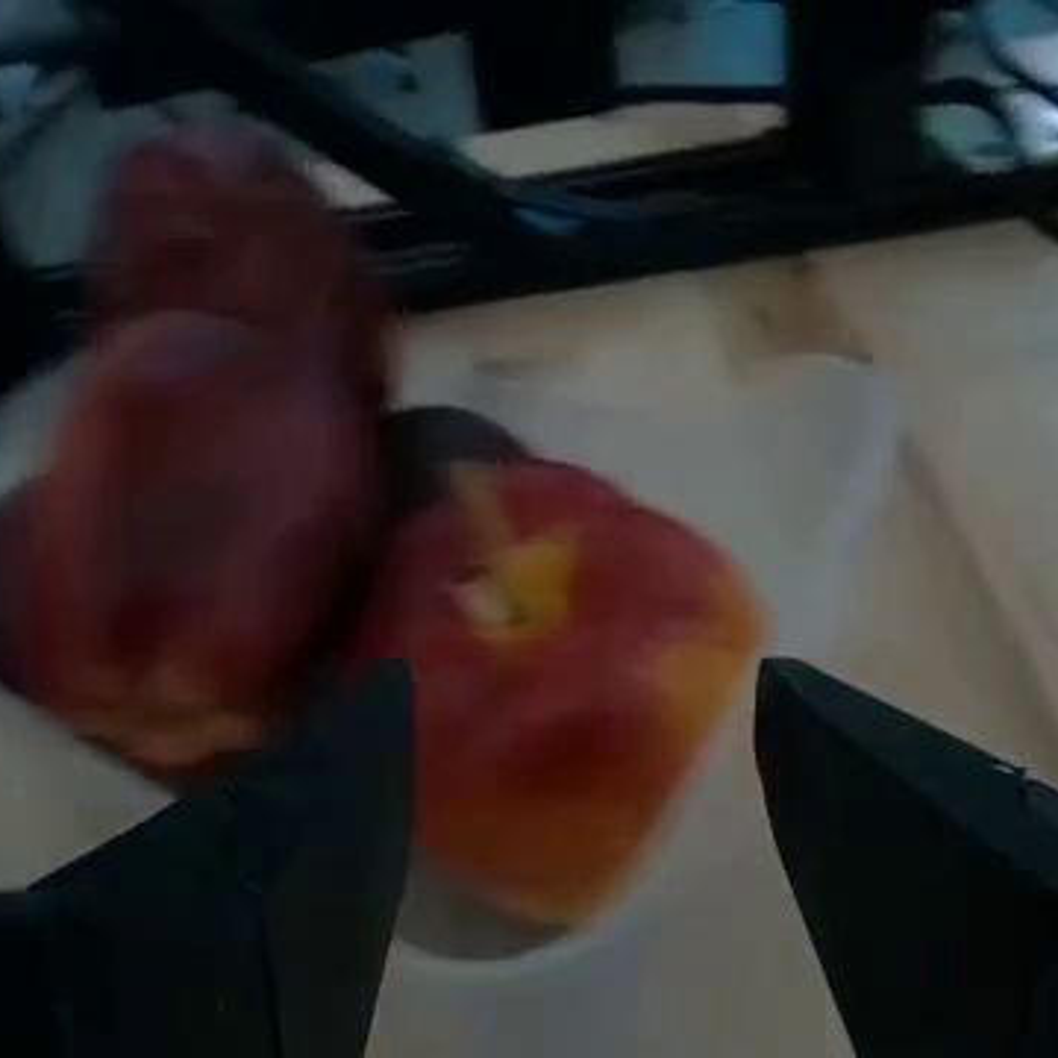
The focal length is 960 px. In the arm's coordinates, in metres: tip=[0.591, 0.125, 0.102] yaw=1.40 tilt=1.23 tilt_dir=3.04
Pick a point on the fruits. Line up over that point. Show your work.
Fruits: pixel (542, 677)
Where the gripper would land: (676, 1050)
Error right in the picture: about -0.010 m
Error up in the picture: about 0.024 m
Picture right, in the arm's axes = (cos(yaw), sin(yaw)) = (cos(1.40), sin(1.40)) = (0.170, 0.985)
Picture up, in the arm's axes = (-sin(yaw), cos(yaw)) = (-0.985, 0.170)
Move = error right * picture right + error up * picture up = -0.010 * (0.170, 0.985) + 0.024 * (-0.985, 0.170) = (-0.025, -0.006) m
New position = tip + move = (0.591, 0.125) + (-0.025, -0.006) = (0.566, 0.119) m
Length of the move = sqrt((-0.025)^2 + (-0.006)^2) = 0.026 m
Lined up to begin with (within 0.02 m)? 0.026 >= 0.02, so no
